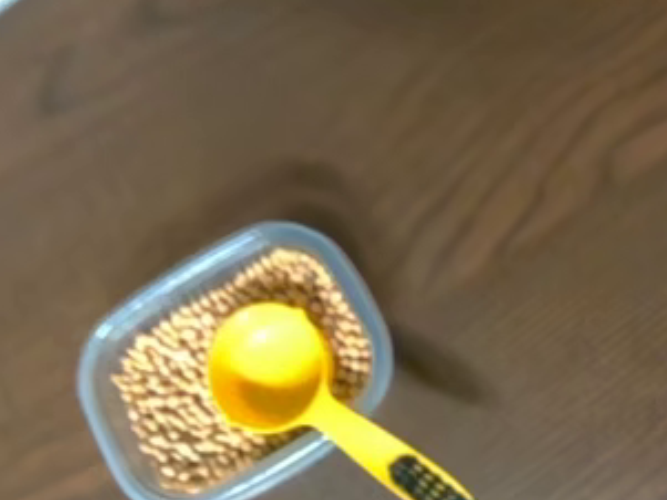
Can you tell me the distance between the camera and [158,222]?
0.465 metres

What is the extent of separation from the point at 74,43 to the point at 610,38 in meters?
0.356

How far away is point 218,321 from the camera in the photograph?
396 millimetres

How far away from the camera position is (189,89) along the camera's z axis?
1.575ft

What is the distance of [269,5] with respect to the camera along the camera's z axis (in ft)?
1.578

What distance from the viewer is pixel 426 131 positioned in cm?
44.3

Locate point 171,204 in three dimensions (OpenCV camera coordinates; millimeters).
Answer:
(-106, -30, 466)

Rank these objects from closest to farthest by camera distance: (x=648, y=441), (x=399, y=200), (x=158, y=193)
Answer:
(x=648, y=441) → (x=399, y=200) → (x=158, y=193)

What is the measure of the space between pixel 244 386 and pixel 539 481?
168 millimetres

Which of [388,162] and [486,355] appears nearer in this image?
[486,355]

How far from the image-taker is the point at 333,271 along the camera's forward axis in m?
0.369

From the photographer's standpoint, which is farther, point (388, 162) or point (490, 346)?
point (388, 162)

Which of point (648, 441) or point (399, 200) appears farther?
point (399, 200)

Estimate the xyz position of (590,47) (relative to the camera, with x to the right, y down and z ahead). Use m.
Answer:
(0.151, -0.119, 0.433)

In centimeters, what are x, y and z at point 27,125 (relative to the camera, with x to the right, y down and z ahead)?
(-21.8, -8.9, 49.9)

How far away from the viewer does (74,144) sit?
489 mm

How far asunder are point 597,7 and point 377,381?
262mm

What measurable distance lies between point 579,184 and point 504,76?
8.0 cm

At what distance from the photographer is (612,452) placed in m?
0.390

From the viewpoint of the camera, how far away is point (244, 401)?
1.223ft

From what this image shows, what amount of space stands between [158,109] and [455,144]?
7.82 inches

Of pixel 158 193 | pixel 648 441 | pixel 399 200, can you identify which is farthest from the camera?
pixel 158 193

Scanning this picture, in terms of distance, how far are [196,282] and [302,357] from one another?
0.072 m
